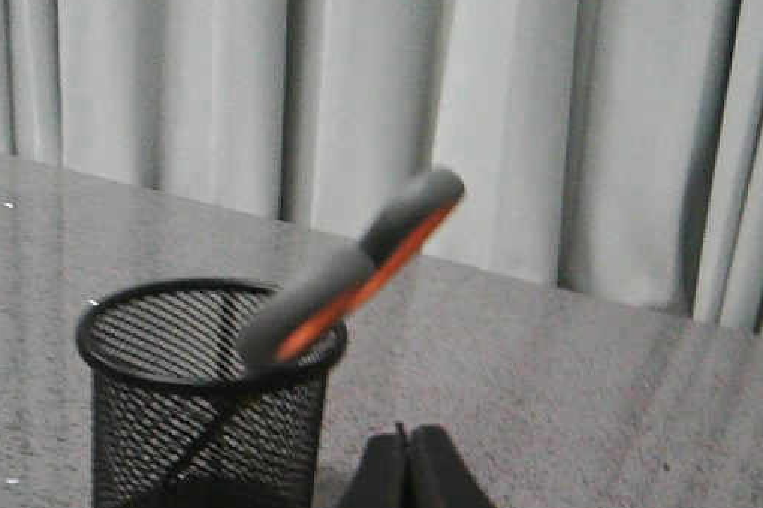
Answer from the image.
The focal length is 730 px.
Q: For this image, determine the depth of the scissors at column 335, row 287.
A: 6.9 inches
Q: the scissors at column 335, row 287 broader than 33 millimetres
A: no
